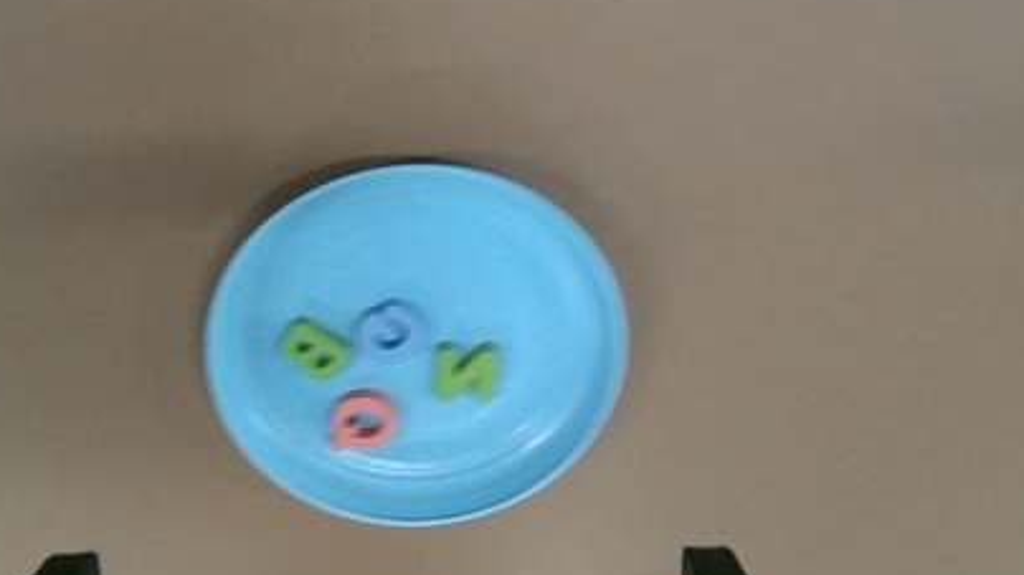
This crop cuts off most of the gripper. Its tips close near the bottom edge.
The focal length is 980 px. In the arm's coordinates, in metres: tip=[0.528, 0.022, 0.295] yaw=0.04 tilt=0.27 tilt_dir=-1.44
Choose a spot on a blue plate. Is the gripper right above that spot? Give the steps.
Blue plate: at (414, 333)
Spot straight below the gripper: (407, 93)
Gap right in the picture ≈ 0.000 m
Gap up in the picture ≈ -0.118 m
Picture right, in the arm's axes = (cos(yaw), sin(yaw)) = (cos(0.04), sin(0.04)) = (0.999, 0.040)
Picture up, in the arm's axes = (-sin(yaw), cos(yaw)) = (-0.040, 0.999)
Move = gap right × picture right + gap up × picture up = 0.000 × (0.999, 0.040) + (-0.118) × (-0.040, 0.999) = (0.005, -0.118) m
Goal = tip + move = (0.528, 0.022) + (0.005, -0.118) = (0.533, -0.096) m
Distance to move = √(0.005² + (-0.118)²) = 0.118 m
Lined up (within 0.02 m)? 0.118 ≥ 0.02, so no
